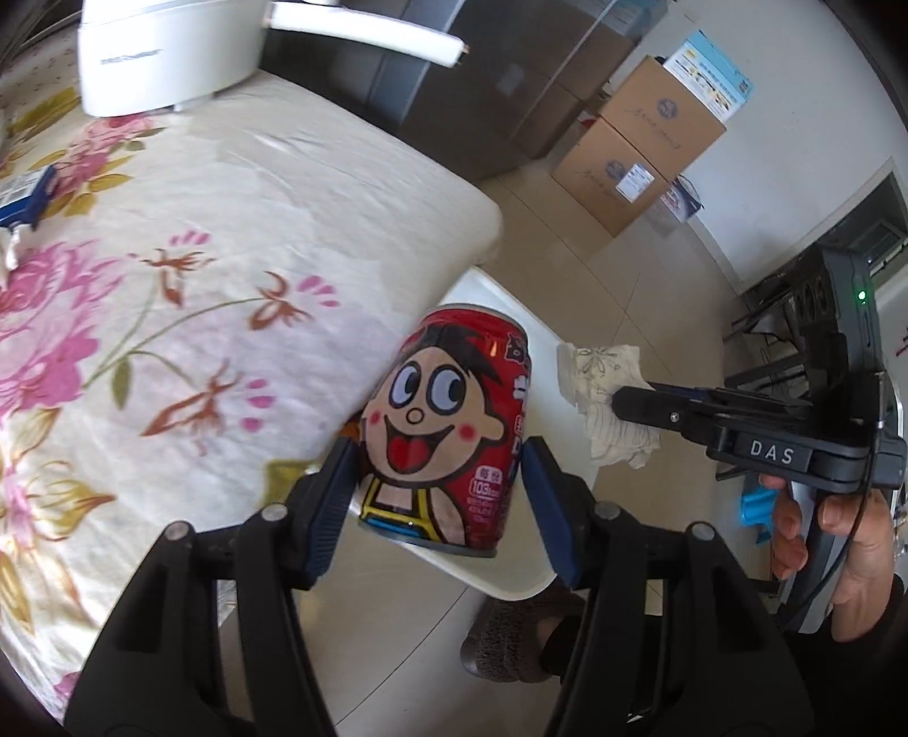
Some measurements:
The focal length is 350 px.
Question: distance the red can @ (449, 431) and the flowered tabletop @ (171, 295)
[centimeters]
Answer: about 15.7cm

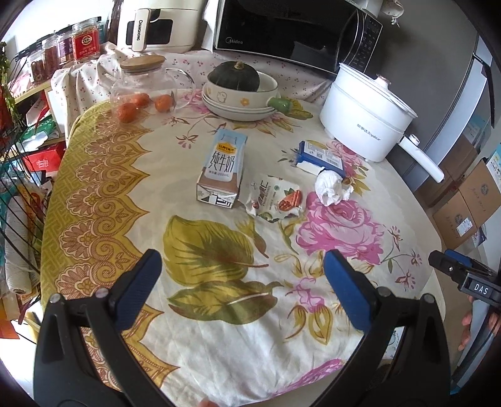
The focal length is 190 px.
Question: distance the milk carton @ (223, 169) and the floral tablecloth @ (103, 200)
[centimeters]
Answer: about 16.9cm

